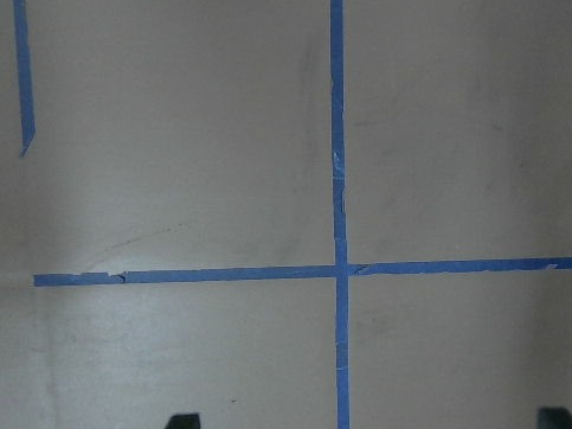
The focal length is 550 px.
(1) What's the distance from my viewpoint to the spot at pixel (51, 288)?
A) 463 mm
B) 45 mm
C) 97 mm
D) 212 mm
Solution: A) 463 mm
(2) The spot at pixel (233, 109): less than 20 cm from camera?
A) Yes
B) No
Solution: B) No
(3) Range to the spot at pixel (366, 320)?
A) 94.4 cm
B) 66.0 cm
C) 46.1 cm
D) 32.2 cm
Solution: C) 46.1 cm
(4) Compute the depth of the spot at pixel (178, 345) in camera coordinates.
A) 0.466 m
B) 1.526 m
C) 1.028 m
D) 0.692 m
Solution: A) 0.466 m
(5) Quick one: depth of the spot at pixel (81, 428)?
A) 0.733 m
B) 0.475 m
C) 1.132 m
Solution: B) 0.475 m
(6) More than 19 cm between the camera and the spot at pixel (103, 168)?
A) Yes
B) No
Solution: A) Yes
